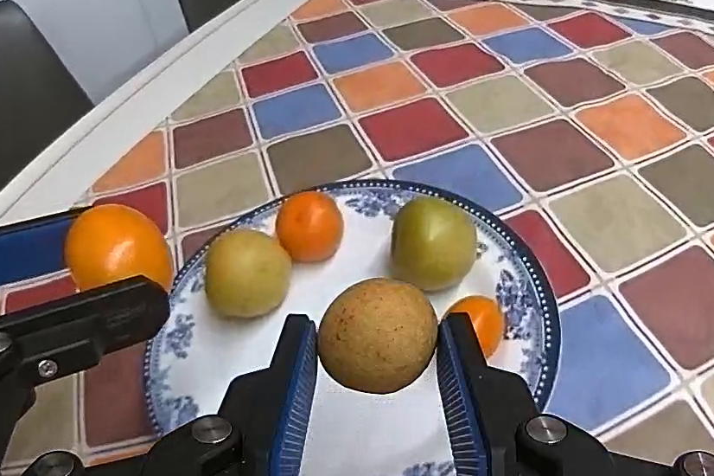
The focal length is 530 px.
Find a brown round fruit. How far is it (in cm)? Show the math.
Location: (375, 341)
Opposite edges: (364, 391), (390, 279)
Apparent size = √((390 − 364)² + (391 − 279)²) = 115 px
Real size ≈ 2.8 cm
Distance = focal length × real size / apparent size = 530 × 2.8 / 115 = 12.9 cm
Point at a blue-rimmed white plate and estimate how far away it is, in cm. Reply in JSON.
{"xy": [375, 466], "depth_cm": 21.2}
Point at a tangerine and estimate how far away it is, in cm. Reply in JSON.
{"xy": [111, 244], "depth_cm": 13.3}
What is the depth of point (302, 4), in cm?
63.1
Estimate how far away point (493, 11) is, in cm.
55.3
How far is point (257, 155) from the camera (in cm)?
40.7
